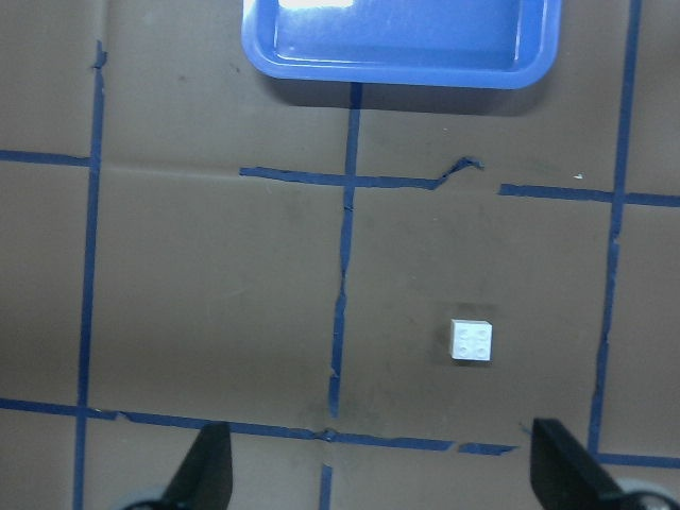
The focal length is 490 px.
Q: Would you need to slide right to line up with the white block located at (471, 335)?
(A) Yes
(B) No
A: A
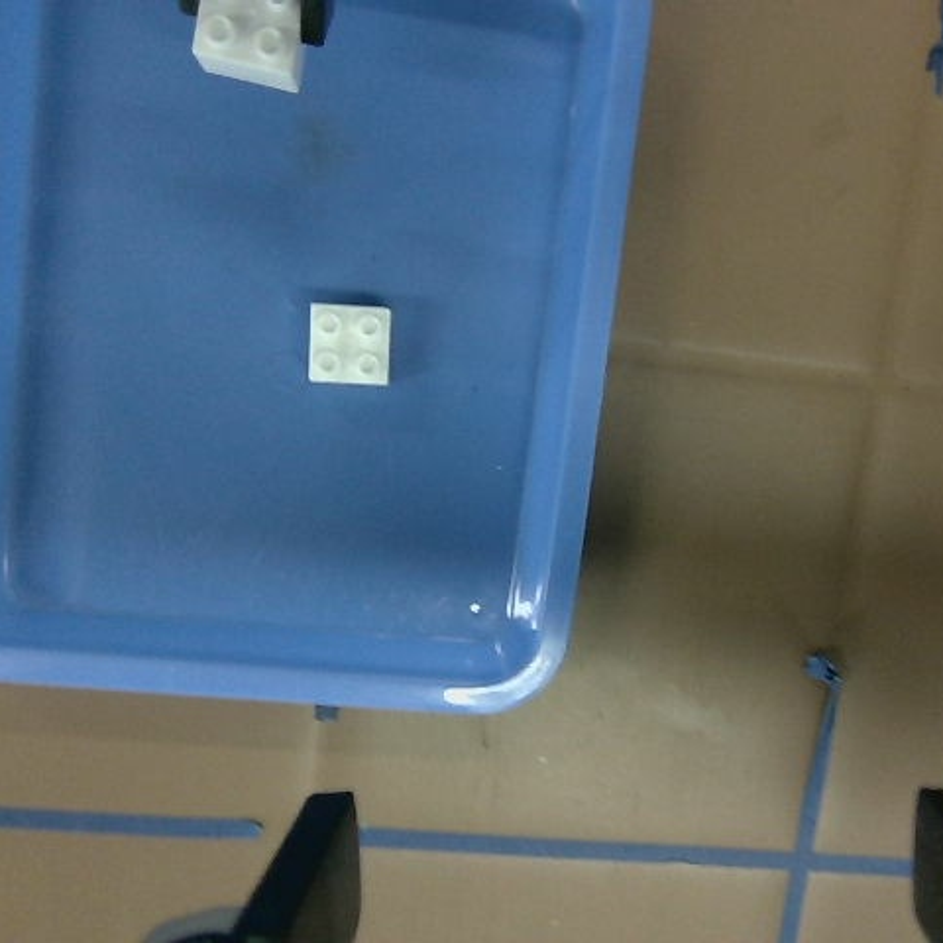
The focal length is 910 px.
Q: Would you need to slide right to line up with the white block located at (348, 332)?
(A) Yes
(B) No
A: B
